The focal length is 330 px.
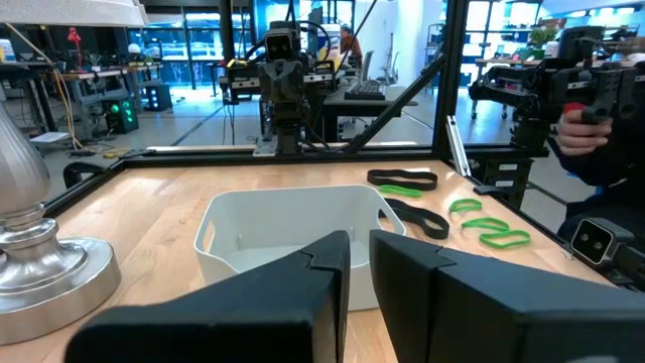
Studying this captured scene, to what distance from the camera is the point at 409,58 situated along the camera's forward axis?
12.764 ft

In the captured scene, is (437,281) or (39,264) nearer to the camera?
(437,281)

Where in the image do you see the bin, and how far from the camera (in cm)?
(293, 237), 41.0 cm

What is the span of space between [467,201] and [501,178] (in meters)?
0.31

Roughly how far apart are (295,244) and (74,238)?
10.03 inches

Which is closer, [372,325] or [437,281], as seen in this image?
[437,281]

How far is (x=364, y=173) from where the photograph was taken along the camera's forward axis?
2.193ft

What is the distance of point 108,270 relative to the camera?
1.113 ft

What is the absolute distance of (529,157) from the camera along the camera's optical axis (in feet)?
2.54

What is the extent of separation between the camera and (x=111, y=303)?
328mm

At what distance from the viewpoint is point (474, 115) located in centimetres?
409.7

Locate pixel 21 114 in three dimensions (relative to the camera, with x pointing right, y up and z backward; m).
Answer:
(-2.938, 0.684, -3.129)

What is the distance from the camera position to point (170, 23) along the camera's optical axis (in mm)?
3857

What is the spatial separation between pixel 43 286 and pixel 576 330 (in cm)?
39.4

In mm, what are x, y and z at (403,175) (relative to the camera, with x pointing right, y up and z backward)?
(156, 18, -650)

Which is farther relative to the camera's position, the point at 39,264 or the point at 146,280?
the point at 146,280

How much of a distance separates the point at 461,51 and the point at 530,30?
13.827ft

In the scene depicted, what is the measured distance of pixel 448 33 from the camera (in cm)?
67.2
